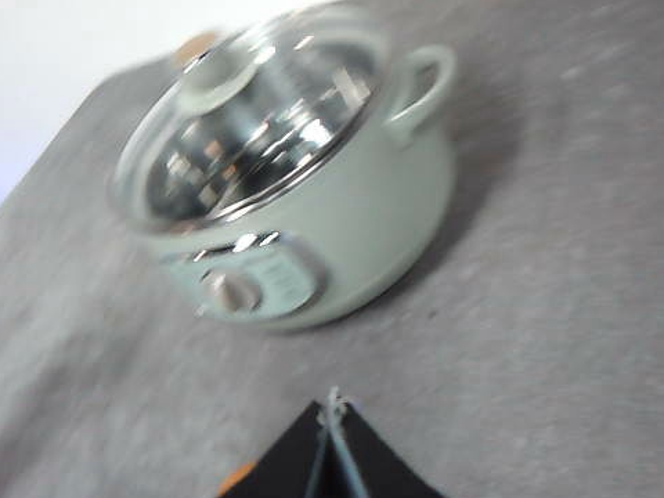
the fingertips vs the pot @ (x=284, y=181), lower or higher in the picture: lower
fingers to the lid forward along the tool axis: 43.5 cm
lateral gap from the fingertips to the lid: 6.1 cm to the left
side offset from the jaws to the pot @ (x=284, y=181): 3.2 cm to the left
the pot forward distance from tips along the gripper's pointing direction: 27.0 cm
